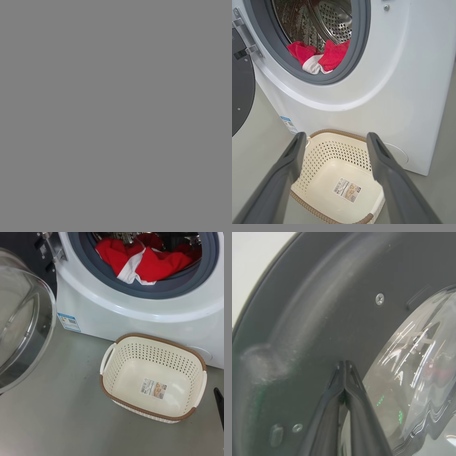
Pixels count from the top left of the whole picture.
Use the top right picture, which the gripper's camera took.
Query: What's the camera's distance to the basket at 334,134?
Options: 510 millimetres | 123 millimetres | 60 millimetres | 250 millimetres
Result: 510 millimetres
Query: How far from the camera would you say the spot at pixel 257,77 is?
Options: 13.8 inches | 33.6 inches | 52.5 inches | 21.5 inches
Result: 21.5 inches
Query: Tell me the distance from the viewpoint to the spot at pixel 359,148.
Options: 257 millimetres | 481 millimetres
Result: 481 millimetres
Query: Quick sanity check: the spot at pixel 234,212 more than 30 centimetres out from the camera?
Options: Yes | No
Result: Yes
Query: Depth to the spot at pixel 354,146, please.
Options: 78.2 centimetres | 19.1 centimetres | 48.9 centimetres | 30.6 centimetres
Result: 48.9 centimetres
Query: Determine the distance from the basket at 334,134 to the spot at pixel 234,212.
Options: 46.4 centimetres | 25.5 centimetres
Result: 46.4 centimetres
